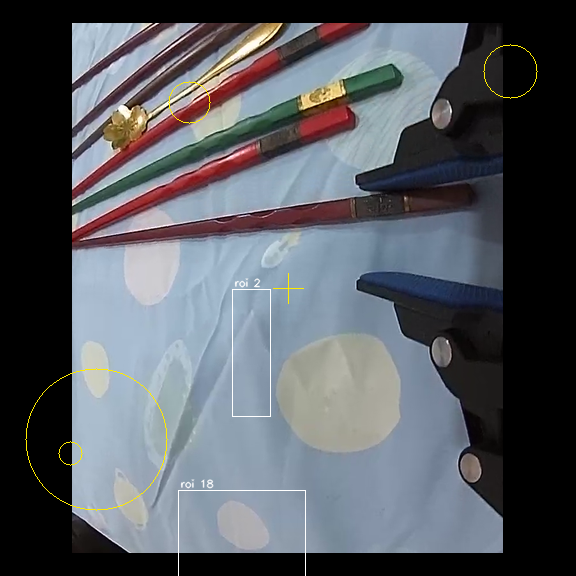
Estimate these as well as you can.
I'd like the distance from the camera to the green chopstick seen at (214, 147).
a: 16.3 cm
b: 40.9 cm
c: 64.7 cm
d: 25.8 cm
a
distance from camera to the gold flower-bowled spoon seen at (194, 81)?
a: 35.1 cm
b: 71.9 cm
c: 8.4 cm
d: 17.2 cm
d
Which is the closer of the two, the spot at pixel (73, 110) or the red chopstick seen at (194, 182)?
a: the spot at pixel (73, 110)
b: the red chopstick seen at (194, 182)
b
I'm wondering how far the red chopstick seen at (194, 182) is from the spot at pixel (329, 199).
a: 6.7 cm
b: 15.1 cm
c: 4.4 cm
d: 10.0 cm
a
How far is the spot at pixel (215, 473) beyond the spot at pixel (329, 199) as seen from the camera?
3.3 cm
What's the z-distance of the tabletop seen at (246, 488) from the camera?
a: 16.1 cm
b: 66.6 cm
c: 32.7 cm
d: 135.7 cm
a
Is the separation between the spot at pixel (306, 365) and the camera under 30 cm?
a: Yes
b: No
a
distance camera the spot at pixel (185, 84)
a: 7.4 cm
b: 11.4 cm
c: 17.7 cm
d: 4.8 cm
c
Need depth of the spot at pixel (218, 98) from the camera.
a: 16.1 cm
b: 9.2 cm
a
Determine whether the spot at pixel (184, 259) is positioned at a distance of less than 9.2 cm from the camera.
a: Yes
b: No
b
